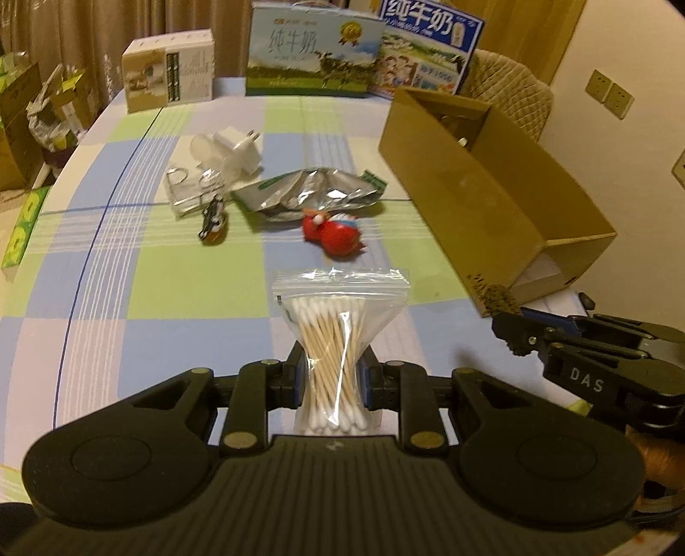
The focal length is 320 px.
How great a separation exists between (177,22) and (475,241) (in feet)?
4.898

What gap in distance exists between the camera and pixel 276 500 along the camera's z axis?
4.4cm

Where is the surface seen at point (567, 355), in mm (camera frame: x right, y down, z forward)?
(114, 40, 123)

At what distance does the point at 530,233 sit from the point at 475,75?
66.2 cm

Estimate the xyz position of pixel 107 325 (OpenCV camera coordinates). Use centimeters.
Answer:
(-22.5, 5.2, 25.6)

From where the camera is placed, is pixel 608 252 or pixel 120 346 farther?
pixel 608 252

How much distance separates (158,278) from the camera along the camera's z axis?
301 millimetres

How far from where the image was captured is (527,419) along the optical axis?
0.060 metres

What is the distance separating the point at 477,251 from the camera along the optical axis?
334 millimetres

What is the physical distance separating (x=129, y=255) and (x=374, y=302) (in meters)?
0.297

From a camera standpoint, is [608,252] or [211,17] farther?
[211,17]

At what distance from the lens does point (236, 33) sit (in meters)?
1.116

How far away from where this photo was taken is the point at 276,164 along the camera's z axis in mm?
449

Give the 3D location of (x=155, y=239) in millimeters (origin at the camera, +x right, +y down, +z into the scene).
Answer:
(-209, -39, 330)

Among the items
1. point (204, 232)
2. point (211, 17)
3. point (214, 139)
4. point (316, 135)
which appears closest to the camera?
point (204, 232)

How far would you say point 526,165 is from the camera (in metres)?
0.449

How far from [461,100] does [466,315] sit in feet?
1.211

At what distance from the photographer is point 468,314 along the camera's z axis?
13.54 inches

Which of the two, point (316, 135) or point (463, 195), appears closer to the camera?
point (463, 195)

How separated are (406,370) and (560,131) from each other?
3.598 ft

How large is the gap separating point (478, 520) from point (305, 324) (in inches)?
4.68

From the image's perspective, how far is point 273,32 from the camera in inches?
18.65

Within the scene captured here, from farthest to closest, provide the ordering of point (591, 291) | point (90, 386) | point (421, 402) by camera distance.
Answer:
point (591, 291), point (90, 386), point (421, 402)
